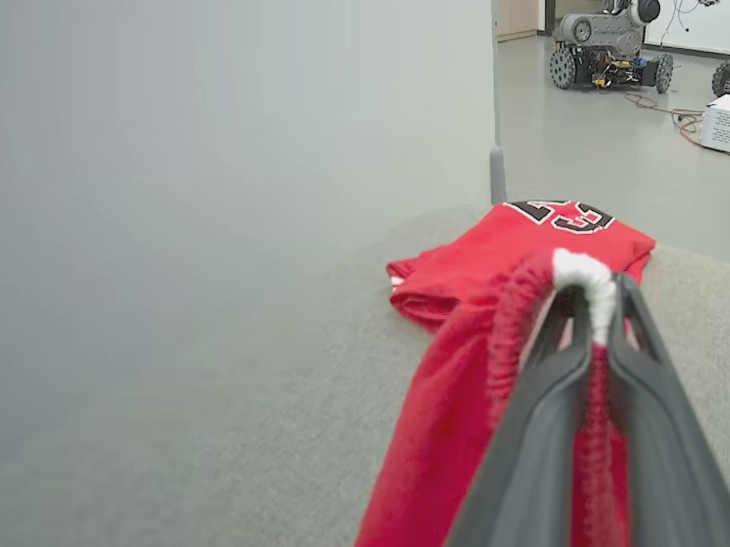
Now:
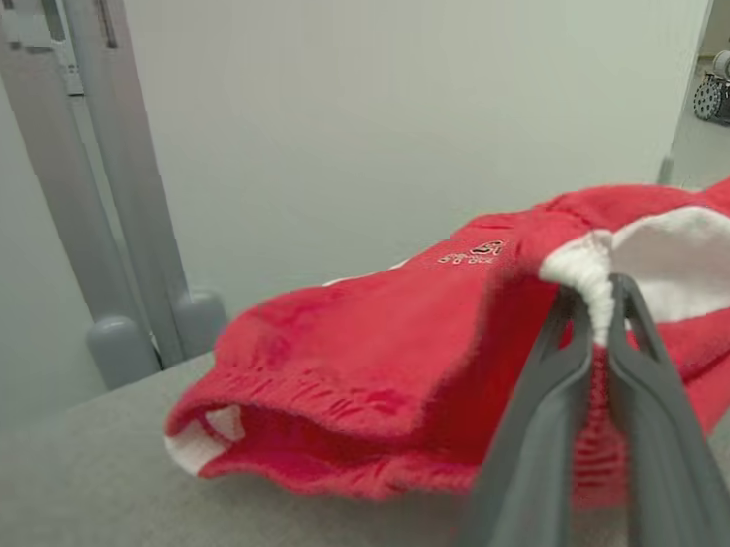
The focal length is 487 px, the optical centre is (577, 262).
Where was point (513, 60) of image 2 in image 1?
[253, 102]
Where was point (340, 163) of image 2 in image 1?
[53, 268]
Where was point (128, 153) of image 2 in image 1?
out of view
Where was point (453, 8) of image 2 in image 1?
[146, 67]
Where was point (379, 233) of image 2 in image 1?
[139, 323]
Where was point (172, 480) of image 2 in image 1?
out of view
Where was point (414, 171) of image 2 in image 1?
[161, 248]
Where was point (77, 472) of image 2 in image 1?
out of view
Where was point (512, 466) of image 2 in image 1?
on the gripper
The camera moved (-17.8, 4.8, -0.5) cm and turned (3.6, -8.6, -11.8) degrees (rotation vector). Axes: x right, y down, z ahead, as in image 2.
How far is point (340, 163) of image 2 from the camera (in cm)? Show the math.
In image 1: (53, 268)
Lens distortion: too large to triangulate
Estimated depth ≈ 54.0 cm
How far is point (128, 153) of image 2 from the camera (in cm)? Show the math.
In image 1: out of view, so can't triangulate
Estimated depth ≈ 39.0 cm
